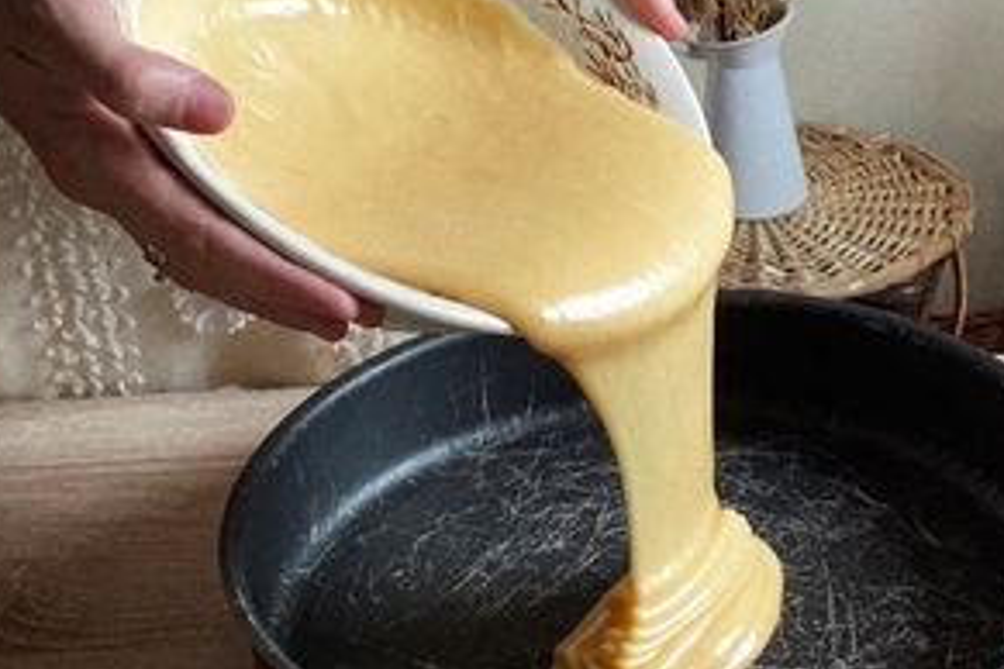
deeper of the round metal cake pan seen at (x=533, y=536) and the white ceramic vase seen at (x=753, y=118): the white ceramic vase
